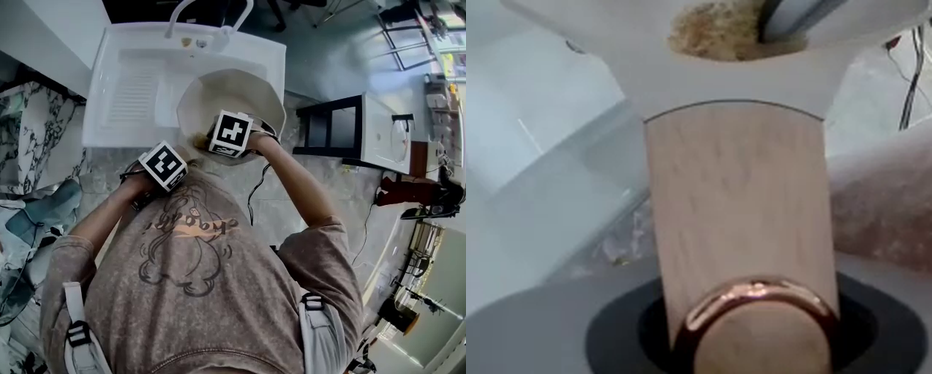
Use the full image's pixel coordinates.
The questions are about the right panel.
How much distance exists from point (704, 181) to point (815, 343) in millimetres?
55

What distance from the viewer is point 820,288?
2.60 inches

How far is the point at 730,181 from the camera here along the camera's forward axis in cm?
6.9

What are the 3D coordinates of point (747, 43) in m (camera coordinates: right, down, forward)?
(0.022, -0.068, 0.108)

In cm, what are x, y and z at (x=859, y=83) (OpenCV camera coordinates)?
(109.3, -66.7, 142.4)

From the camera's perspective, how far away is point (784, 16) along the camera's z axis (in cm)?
9.5

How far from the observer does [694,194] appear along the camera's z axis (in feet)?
0.235

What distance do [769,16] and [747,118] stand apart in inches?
2.73

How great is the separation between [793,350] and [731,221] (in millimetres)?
40

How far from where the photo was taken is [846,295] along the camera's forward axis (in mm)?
70

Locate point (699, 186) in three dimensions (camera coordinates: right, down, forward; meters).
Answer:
(0.000, 0.000, 0.071)

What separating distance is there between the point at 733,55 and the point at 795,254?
88mm

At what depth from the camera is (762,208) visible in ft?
0.223

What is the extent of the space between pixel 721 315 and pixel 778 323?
0.015 meters

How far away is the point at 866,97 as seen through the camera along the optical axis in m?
1.421

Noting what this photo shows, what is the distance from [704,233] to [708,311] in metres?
0.021

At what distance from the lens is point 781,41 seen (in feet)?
0.363

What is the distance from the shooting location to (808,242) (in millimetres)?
67
